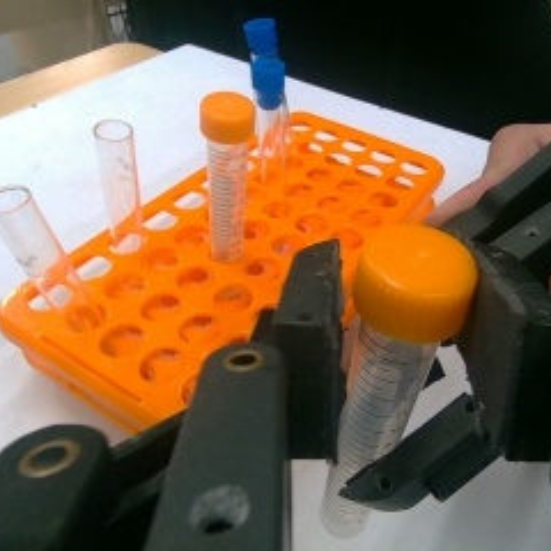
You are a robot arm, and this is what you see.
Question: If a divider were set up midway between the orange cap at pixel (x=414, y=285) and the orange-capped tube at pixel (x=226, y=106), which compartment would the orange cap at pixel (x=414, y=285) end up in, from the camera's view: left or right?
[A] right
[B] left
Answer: [A]

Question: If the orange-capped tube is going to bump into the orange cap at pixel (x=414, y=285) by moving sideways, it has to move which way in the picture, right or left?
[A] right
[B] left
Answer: [A]

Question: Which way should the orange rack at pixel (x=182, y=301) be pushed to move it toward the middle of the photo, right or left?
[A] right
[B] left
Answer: [A]

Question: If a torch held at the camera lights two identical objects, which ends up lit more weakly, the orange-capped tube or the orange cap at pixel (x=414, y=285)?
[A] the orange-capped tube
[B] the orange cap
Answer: [A]

